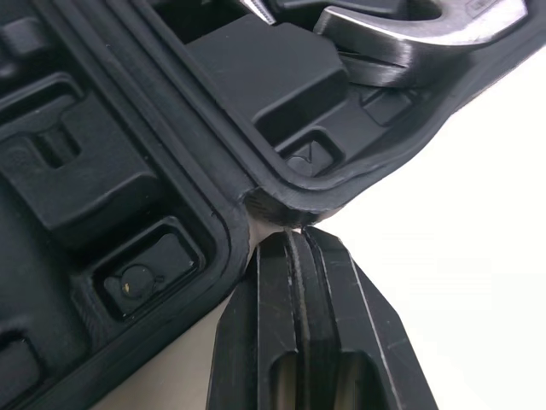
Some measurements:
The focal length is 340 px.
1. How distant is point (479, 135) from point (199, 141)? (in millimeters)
109 millimeters
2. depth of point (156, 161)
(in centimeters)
8.3 centimeters
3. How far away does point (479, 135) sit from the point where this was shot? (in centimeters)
12.8 centimeters
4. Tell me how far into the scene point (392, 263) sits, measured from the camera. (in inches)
4.2 inches
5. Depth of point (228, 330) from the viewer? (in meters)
0.062 meters
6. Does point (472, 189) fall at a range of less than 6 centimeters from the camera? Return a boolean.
false
